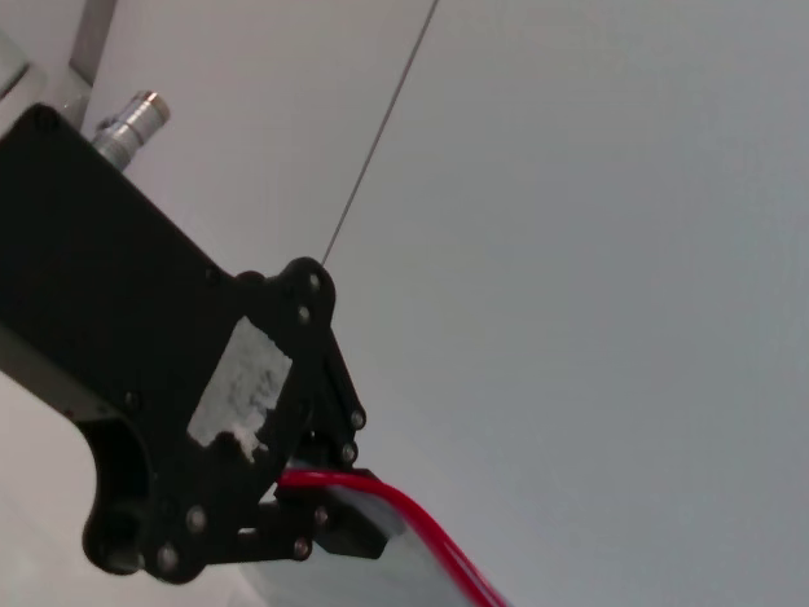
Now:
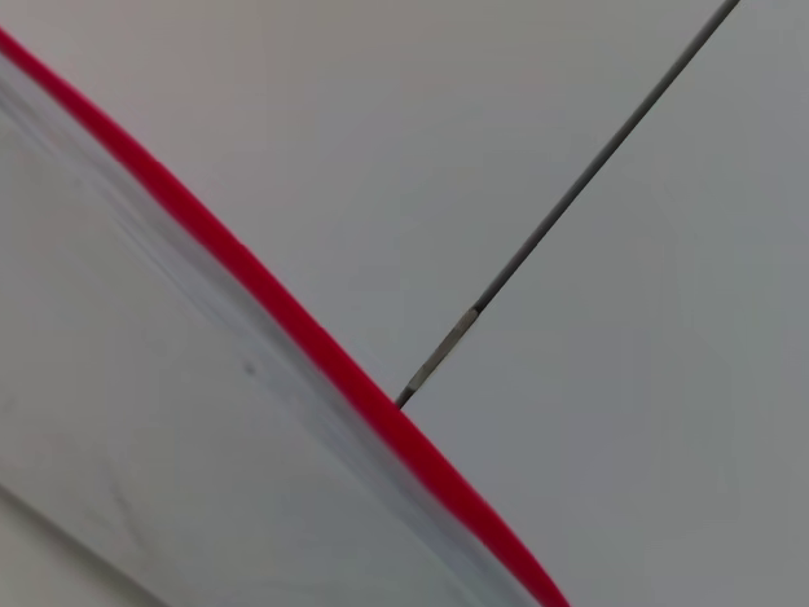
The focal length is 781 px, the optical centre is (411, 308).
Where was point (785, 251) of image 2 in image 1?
out of view
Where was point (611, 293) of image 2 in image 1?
out of view
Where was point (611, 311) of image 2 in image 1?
out of view
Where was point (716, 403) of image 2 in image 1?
out of view
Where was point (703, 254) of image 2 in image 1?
out of view
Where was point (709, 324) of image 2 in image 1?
out of view
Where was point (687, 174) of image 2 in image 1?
out of view
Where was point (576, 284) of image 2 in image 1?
out of view
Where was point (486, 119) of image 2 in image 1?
out of view
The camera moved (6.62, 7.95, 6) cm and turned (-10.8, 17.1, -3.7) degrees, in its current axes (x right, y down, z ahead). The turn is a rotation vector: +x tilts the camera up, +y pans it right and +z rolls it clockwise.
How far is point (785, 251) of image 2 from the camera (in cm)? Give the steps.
In image 1: out of view, so can't triangulate
Estimated depth ≈ 25.5 cm
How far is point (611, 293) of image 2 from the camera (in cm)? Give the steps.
In image 1: out of view, so can't triangulate
Estimated depth ≈ 27.7 cm
